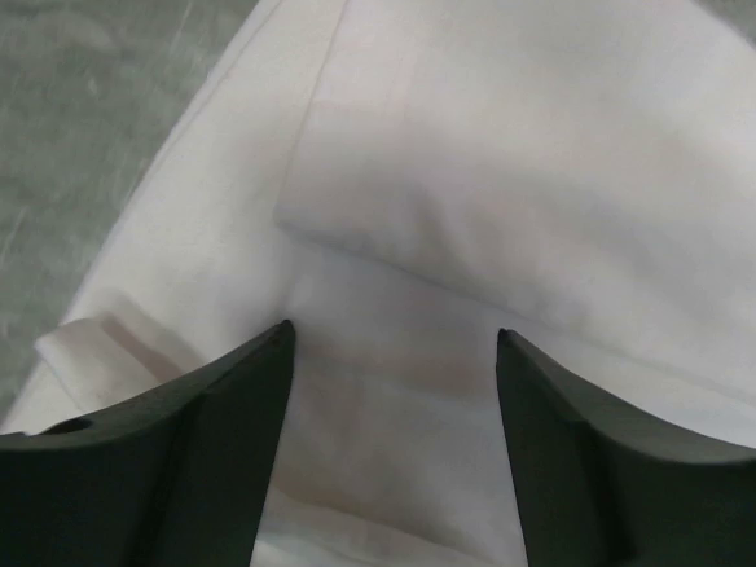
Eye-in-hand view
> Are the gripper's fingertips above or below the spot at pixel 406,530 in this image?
Above.
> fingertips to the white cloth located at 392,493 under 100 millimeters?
Yes.
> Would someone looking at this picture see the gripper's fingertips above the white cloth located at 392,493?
Yes.
